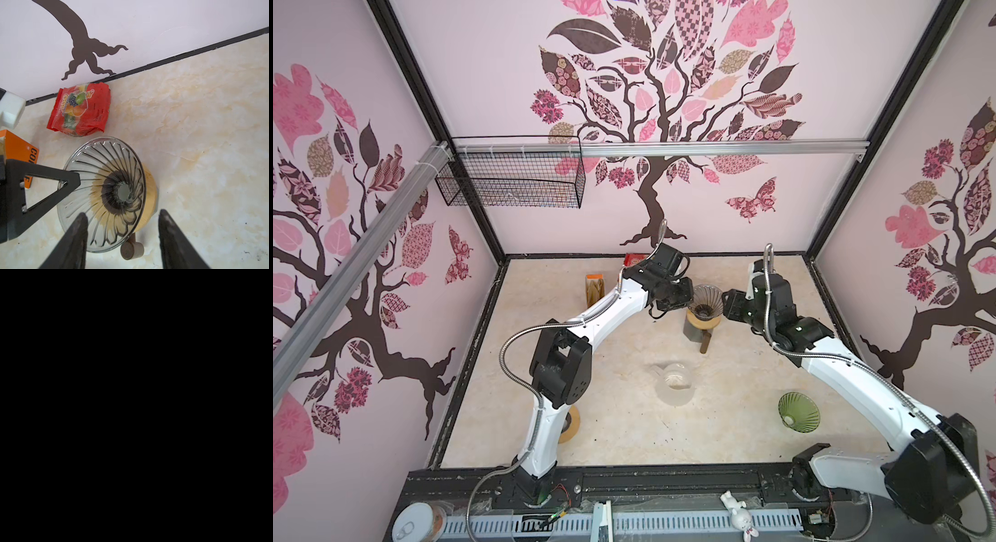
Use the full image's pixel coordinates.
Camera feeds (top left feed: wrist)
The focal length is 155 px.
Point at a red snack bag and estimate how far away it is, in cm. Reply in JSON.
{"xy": [81, 109], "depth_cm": 42.0}
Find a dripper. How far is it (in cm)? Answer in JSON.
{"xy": [103, 191], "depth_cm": 21.8}
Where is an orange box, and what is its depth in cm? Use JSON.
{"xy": [19, 153], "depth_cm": 40.6}
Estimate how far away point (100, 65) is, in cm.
50.3
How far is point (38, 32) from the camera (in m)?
0.432
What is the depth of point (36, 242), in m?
0.347
